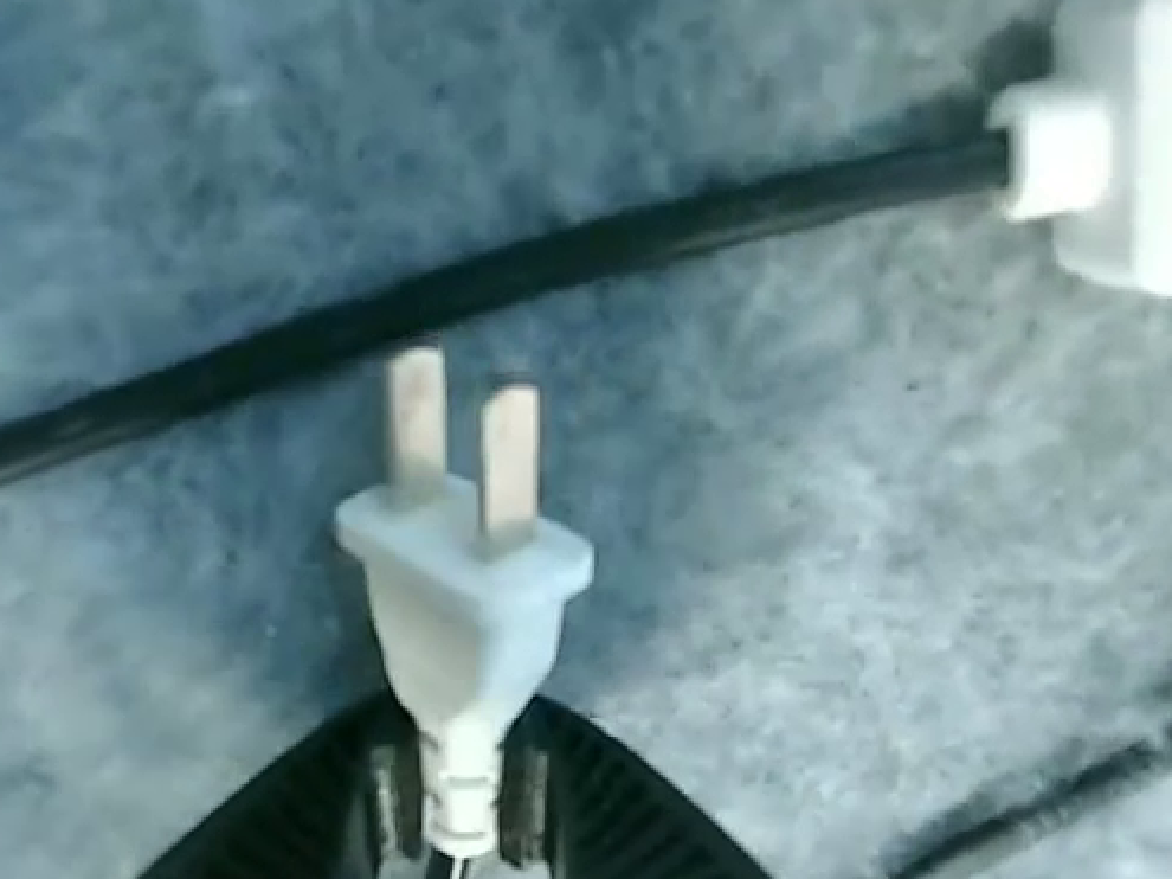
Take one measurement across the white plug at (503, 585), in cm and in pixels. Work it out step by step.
True size ≈ 2.3 cm
Opposite edges: (376, 623), (594, 559)
Size in the image = √((594 - 376)² + (623 - 559)²) = 227 px
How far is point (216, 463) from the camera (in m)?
0.112
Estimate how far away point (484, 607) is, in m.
0.094
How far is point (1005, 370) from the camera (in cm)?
11.7
